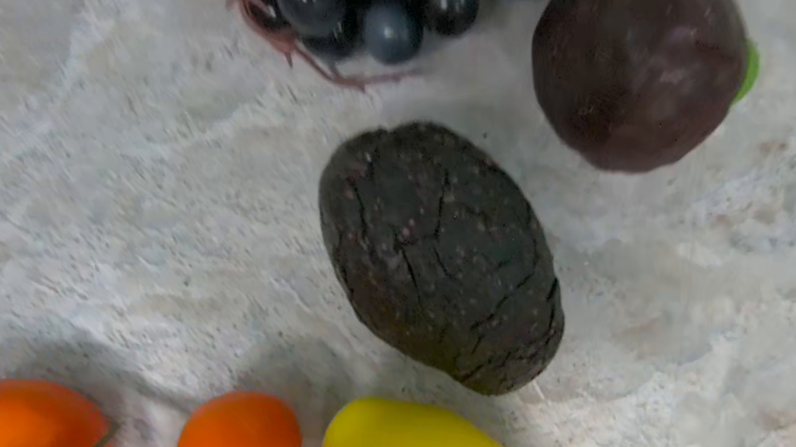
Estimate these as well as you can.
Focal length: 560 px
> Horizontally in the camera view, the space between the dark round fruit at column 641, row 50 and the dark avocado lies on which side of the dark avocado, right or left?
Right.
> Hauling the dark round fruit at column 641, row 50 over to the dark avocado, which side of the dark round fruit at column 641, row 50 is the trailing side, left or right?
Right.
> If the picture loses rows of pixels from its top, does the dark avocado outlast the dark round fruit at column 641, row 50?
Yes.
